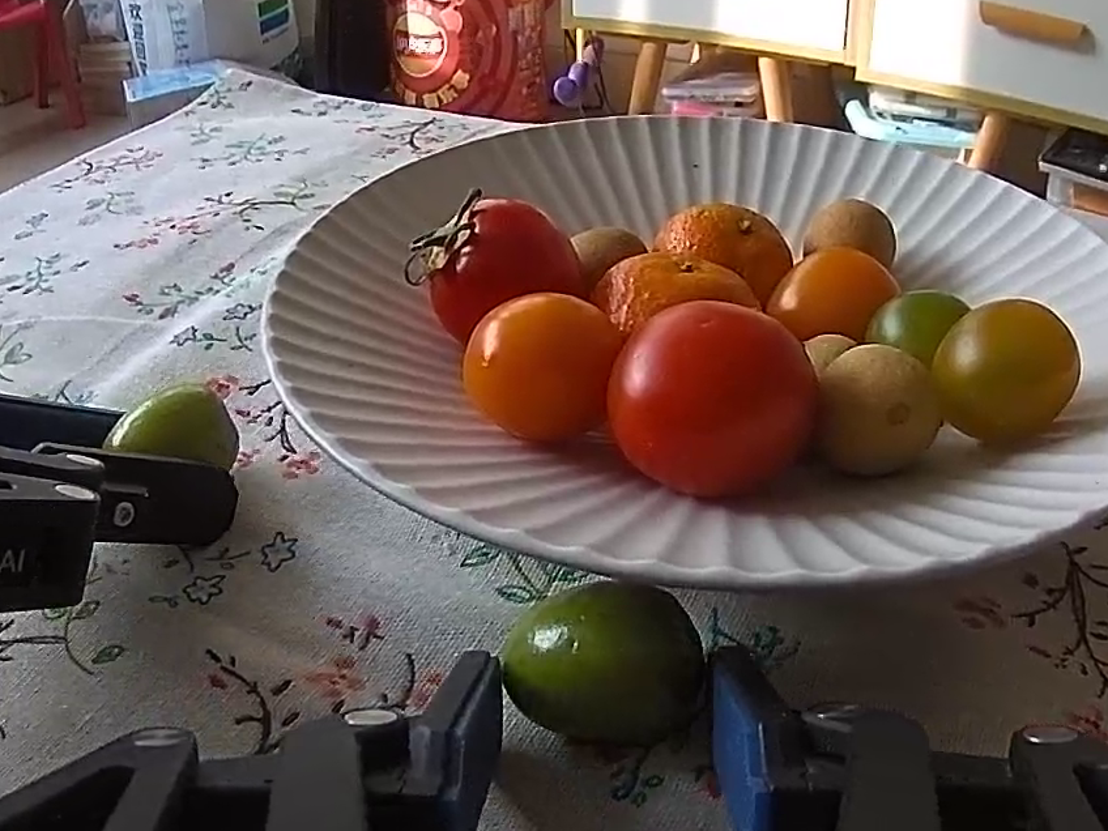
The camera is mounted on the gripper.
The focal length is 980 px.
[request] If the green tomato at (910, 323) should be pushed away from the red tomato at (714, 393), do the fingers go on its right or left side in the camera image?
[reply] Left.
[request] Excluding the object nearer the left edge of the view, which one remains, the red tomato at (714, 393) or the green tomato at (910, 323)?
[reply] The green tomato.
